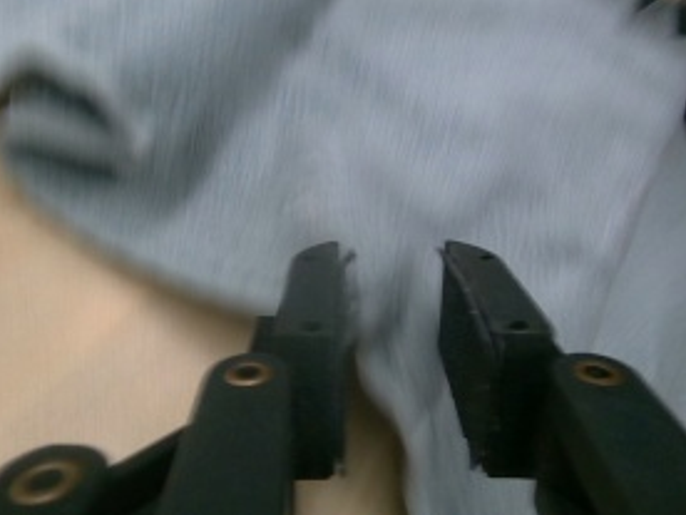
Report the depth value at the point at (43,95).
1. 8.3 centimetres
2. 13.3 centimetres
2
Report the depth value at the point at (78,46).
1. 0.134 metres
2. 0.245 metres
1
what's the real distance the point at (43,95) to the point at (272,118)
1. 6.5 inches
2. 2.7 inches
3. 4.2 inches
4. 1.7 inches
2
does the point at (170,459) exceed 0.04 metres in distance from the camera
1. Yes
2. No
1
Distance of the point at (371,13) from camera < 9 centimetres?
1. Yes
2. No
2
